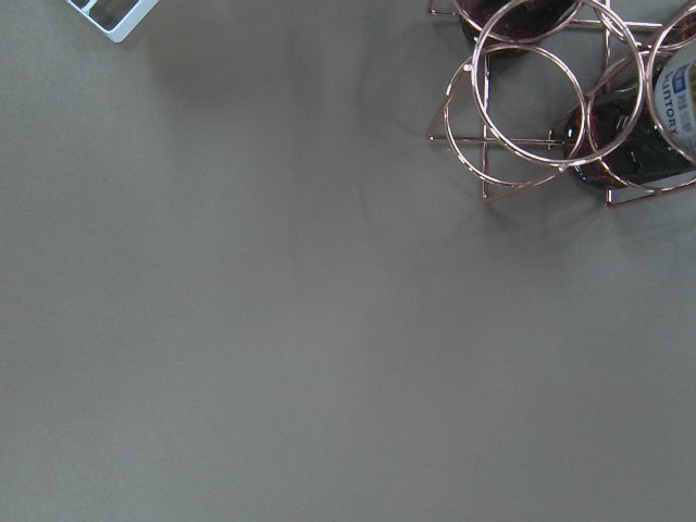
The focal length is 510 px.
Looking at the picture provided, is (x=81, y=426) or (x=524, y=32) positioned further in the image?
(x=81, y=426)

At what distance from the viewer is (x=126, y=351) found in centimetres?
36.1

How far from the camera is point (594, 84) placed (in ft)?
1.228

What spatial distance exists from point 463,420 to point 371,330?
0.094m

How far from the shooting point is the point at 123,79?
1.190 ft

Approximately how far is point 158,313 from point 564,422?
1.003 feet

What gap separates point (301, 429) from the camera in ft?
1.196

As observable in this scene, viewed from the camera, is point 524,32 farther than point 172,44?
No

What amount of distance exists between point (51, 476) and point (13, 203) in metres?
0.197

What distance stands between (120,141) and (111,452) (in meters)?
0.222

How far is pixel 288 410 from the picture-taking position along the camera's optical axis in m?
0.364

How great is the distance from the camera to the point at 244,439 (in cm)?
36.3

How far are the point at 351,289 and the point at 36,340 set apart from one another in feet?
0.746

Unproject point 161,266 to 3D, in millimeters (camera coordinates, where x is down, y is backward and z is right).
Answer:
(2, -362, -134)

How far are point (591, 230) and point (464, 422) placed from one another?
16.9cm

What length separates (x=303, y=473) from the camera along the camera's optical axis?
1.196ft

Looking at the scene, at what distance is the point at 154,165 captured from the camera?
36.3cm

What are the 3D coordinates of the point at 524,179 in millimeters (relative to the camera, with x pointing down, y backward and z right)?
(-62, -372, 130)

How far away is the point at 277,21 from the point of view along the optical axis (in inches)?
14.45

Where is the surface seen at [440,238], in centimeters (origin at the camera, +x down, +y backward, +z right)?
(-1.8, -36.9, 6.7)

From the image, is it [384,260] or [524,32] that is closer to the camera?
[524,32]
